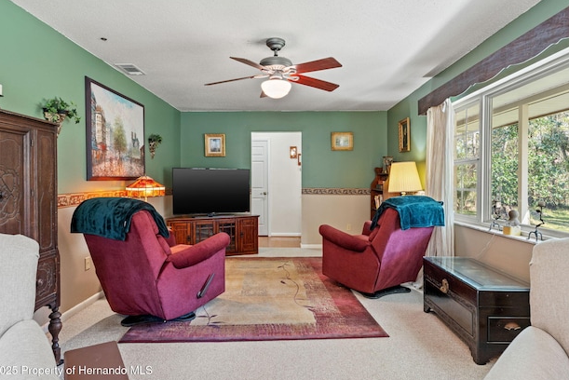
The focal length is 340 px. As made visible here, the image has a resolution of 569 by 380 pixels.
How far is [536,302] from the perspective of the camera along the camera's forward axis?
1.26 meters

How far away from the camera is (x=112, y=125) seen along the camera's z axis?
3.57 metres

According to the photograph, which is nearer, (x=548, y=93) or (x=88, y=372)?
(x=88, y=372)

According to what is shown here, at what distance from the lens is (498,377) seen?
1.03 m

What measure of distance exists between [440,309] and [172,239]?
2.58 metres

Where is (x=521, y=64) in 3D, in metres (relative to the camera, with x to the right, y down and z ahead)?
(1.78, -0.94, 2.55)

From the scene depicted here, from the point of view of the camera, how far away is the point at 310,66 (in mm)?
2659

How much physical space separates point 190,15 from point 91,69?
55.2 inches

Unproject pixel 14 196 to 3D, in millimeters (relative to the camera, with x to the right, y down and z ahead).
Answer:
(-1455, 38, 1807)

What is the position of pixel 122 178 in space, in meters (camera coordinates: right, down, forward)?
(-1.81, -0.13, 3.75)

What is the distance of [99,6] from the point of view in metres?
2.32

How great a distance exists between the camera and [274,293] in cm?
345

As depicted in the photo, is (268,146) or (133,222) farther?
(268,146)

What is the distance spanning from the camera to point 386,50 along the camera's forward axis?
10.3ft

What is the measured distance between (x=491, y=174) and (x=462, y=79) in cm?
90

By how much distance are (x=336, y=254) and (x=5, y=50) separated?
320 centimetres

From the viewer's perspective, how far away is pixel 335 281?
12.5 ft

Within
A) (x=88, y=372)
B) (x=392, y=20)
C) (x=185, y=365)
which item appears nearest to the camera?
(x=88, y=372)

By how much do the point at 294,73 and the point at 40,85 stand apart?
2.00 metres

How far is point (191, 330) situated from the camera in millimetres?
2598

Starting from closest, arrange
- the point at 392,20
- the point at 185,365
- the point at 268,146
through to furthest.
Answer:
the point at 185,365
the point at 392,20
the point at 268,146

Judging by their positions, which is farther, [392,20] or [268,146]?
[268,146]

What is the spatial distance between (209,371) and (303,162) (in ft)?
13.9
